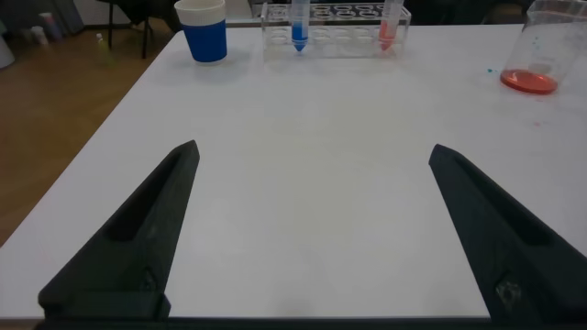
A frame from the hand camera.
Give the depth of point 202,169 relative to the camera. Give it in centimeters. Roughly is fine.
around 32 cm
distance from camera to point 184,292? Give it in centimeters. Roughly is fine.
around 22 cm
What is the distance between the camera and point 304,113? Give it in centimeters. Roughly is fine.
around 39 cm
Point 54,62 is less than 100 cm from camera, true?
no
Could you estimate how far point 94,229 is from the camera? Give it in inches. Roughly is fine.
around 10 in
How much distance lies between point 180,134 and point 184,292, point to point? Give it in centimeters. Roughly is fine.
around 20 cm
